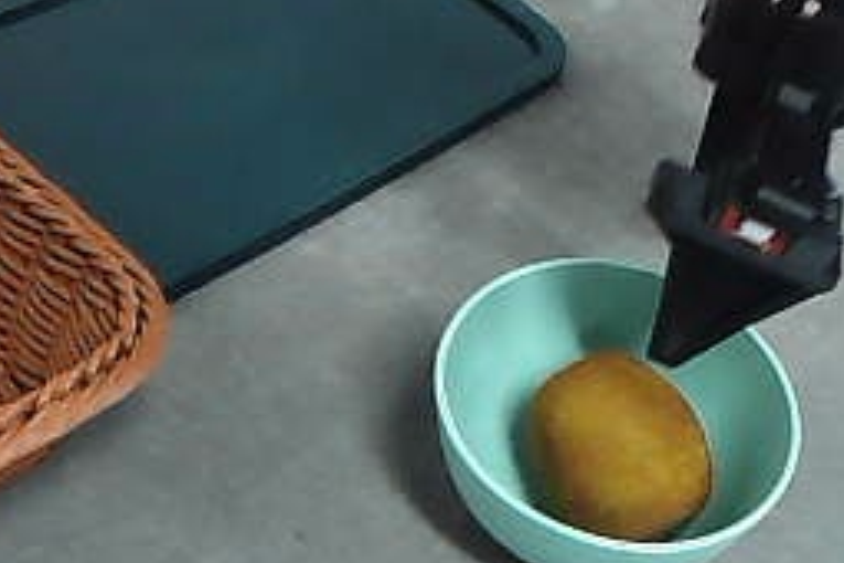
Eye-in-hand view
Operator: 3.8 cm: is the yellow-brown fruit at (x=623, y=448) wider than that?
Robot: yes
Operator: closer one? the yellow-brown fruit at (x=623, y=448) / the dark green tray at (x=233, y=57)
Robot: yellow-brown fruit
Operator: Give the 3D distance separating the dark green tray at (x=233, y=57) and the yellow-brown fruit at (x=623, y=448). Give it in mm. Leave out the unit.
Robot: 263
